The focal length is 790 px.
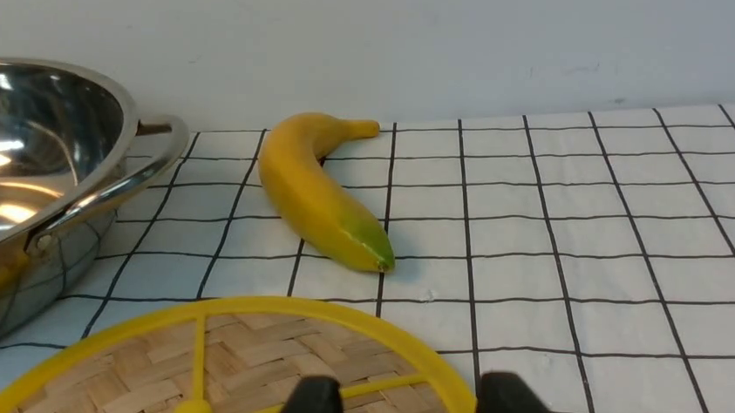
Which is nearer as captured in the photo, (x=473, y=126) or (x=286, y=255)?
(x=286, y=255)

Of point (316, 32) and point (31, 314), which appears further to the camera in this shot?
point (316, 32)

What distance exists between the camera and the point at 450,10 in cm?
54.9

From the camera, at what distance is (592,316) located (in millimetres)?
381

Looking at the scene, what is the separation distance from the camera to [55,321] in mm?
405

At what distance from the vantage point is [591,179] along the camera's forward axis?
49.4 cm

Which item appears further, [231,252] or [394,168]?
[394,168]

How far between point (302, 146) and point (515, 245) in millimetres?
146

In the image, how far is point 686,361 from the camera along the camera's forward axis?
352mm

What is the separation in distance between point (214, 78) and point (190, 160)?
6.8 centimetres

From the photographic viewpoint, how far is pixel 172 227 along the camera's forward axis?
47.8 centimetres

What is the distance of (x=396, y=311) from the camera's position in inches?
15.60

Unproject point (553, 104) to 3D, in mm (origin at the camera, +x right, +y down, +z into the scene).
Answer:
(137, -76, 583)

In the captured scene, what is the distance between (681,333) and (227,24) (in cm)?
36.2

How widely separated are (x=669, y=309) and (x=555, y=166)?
152mm

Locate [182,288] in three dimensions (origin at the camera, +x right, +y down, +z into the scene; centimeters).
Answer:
(-9.9, 4.4, 42.5)

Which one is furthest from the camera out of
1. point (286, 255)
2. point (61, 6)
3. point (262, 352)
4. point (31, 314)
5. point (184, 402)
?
point (61, 6)

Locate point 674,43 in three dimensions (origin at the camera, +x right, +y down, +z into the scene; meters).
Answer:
(0.215, -0.115, 0.556)

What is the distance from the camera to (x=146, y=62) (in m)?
0.573

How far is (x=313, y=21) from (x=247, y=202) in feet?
0.476

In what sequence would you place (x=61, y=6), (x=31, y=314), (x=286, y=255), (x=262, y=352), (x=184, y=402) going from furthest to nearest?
(x=61, y=6) → (x=286, y=255) → (x=31, y=314) → (x=262, y=352) → (x=184, y=402)

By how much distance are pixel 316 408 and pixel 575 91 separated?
0.514 metres

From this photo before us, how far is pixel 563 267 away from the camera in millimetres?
417
